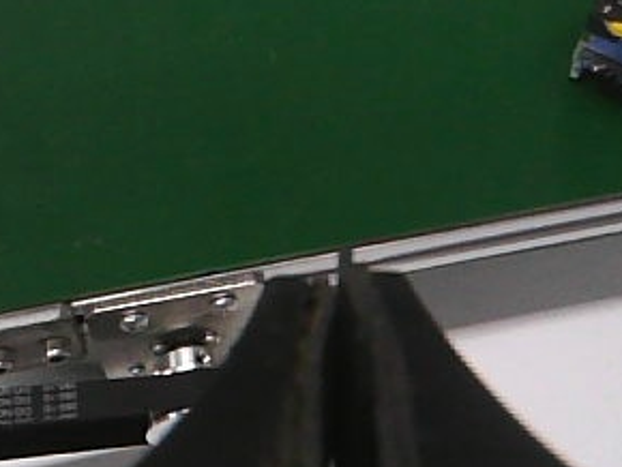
Question: Distance of the spot at <410, 363> from the lens? [inches] Number only.
Answer: 3.8

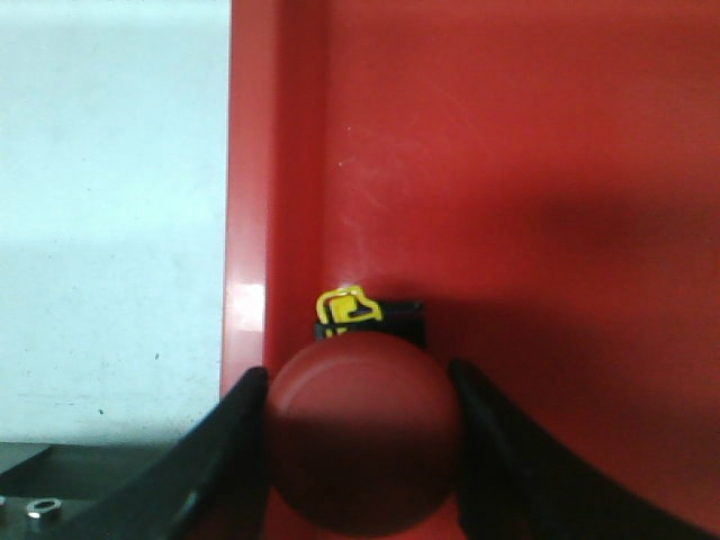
Question: Distance of the spot at <289, 82> from the lens? [inches] Number only.
Answer: 6.1

